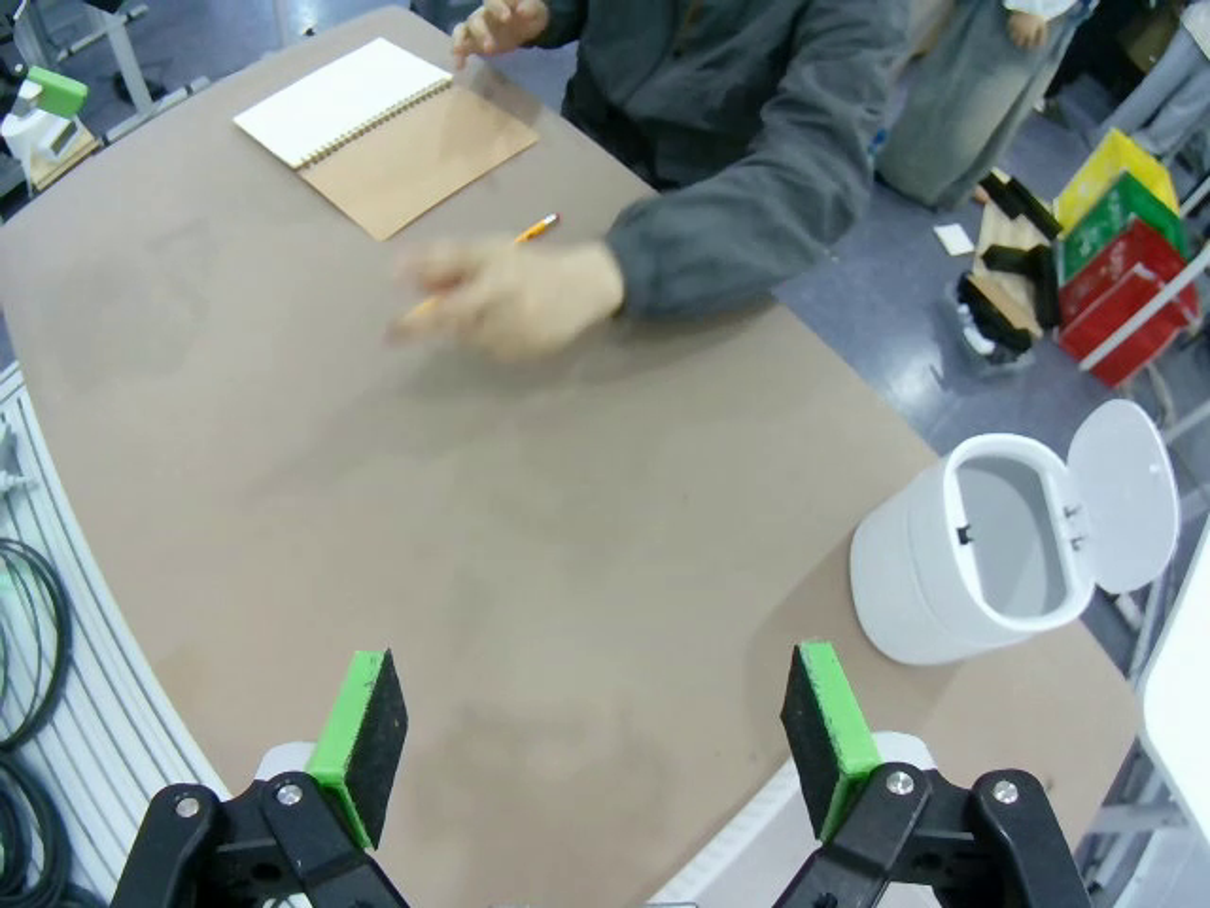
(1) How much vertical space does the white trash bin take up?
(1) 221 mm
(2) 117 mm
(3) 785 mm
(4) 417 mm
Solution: 1
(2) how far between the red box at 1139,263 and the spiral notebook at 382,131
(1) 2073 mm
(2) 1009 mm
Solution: 1
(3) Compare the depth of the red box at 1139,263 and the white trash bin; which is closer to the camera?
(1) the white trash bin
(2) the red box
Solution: 1
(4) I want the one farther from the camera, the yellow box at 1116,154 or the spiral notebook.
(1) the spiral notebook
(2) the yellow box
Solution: 2
